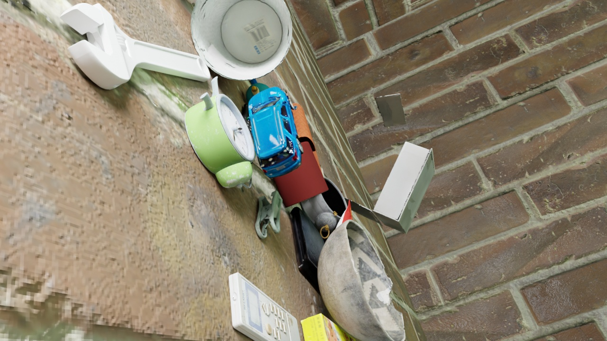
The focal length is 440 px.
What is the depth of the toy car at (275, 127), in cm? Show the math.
Opposite edges: (266, 88), (285, 174)
True span across the view ≈ 10.0 cm
Span in the image = √((285 - 266)² + (174 - 88)²) = 88 px
Depth = focal length × true span / span in the image = 440 × 10.0 / 88 = 50.0 cm
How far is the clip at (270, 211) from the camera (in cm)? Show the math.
Opposite edges: (265, 196), (261, 238)
True span across the view ≈ 5.3 cm
Span in the image = √((265 - 261)² + (238 - 196)²) = 42 px
Depth = focal length × true span / span in the image = 440 × 5.3 / 42 = 55.5 cm
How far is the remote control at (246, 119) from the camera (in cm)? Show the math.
Opposite edges: (243, 104), (252, 161)
True span across the view ≈ 8.5 cm
Span in the image = √((252 - 243)² + (161 - 104)²) = 58 px
Depth = focal length × true span / span in the image = 440 × 8.5 / 58 = 64.5 cm
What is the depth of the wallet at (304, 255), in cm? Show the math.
Opposite edges: (303, 210), (316, 291)
True span across the view ≈ 12.7 cm
Span in the image = √((316 - 303)² + (291 - 210)²) = 82 px
Depth = focal length × true span / span in the image = 440 × 12.7 / 82 = 68.1 cm
